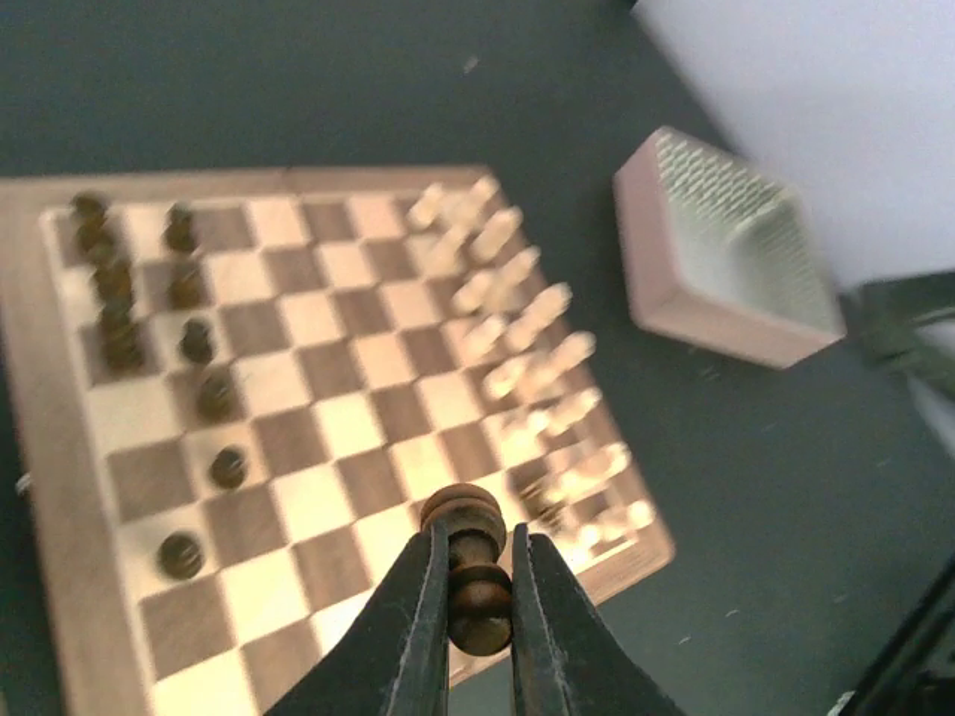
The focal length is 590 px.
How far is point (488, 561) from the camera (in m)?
0.088
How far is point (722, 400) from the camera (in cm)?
45.0
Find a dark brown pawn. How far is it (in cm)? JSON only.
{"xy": [227, 470], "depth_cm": 23.6}
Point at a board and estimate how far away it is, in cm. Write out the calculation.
Pixel: (363, 413)
Opposite edges: (25, 451), (615, 428)
Apparent span = √((615 − 25)² + (451 − 428)²) = 590 px
Physical span ≈ 29.4 cm
Depth = focal length × physical span ÷ apparent span = 590 × 29.4 ÷ 590 = 29.4 cm
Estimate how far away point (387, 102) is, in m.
0.441
